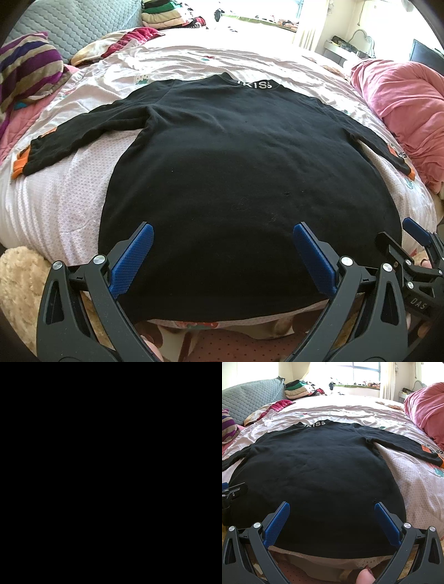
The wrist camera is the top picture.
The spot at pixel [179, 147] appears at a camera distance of 7.6 inches.
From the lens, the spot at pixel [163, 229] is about 5.6 inches away.
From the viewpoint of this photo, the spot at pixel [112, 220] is 5.3 inches away.
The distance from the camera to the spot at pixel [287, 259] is 5.5 inches.
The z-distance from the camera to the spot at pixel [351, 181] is 8.2 inches.
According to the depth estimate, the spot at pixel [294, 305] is 5.0 inches from the camera.
